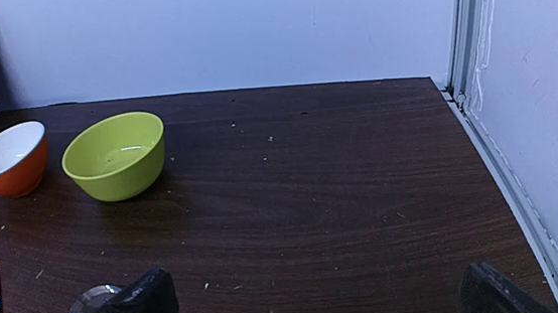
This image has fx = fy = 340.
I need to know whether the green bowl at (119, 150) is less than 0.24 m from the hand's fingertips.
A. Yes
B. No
B.
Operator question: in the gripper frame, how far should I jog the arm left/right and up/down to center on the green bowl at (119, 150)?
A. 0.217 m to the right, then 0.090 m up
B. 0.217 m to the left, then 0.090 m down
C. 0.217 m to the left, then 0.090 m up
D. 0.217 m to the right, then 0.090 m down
B.
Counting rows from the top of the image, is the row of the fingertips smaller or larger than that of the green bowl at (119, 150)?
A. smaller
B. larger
B.
